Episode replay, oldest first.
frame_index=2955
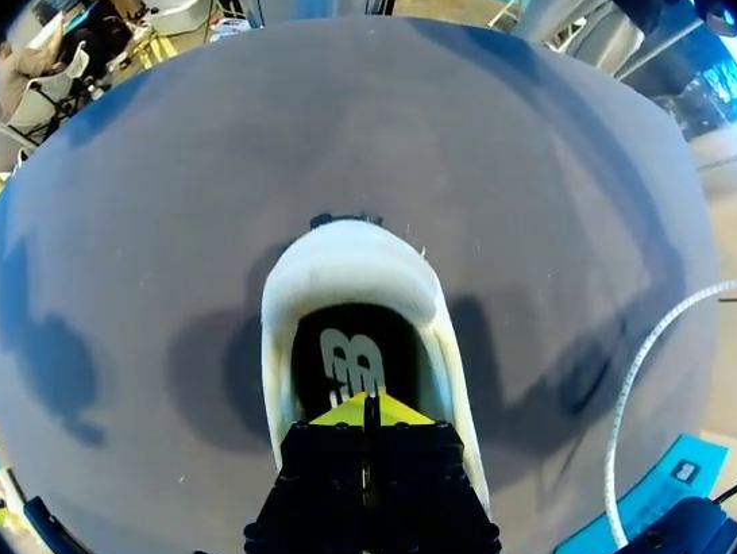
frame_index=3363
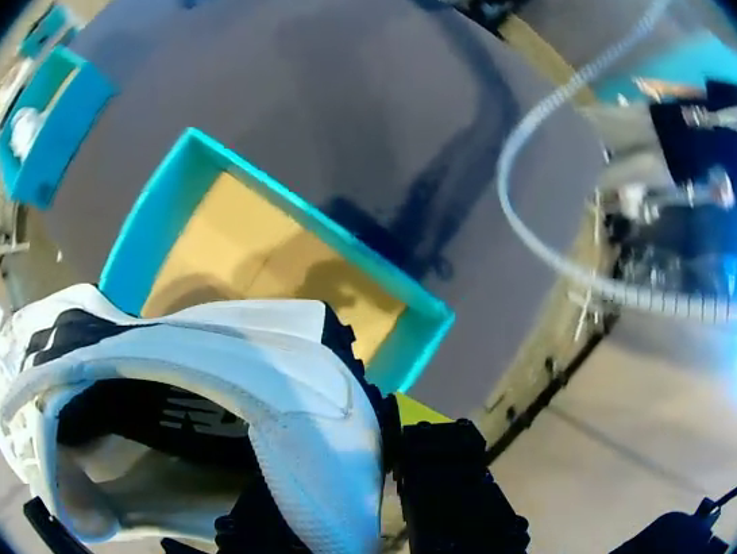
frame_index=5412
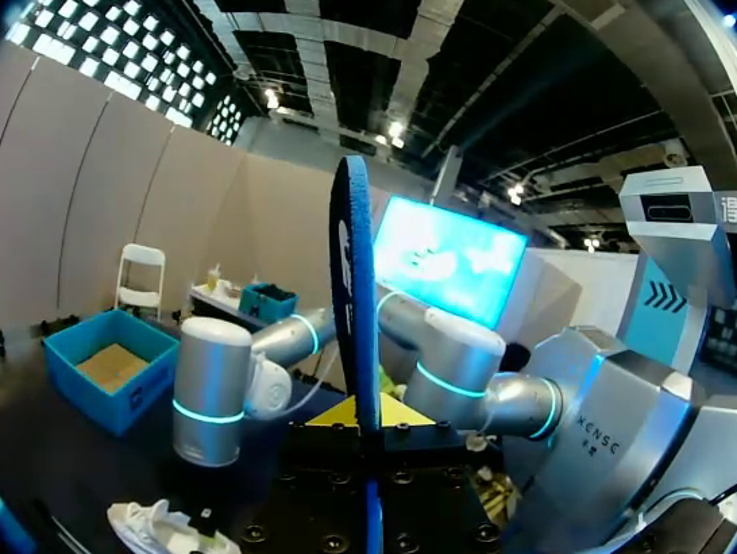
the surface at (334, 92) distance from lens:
6.00 metres.
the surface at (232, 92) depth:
6.30 metres.
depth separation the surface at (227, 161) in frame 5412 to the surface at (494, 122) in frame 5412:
2.50 metres.
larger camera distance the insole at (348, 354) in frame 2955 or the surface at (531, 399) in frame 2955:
The surface at (531, 399) in frame 2955.
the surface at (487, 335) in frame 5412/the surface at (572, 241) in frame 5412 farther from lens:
The surface at (572, 241) in frame 5412.
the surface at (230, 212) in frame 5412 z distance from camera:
2.51 metres.
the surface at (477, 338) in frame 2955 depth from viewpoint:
0.18 metres.
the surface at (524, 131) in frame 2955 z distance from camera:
0.20 metres.
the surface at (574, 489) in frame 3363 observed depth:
0.70 metres.
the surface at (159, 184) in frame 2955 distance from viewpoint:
0.17 metres.
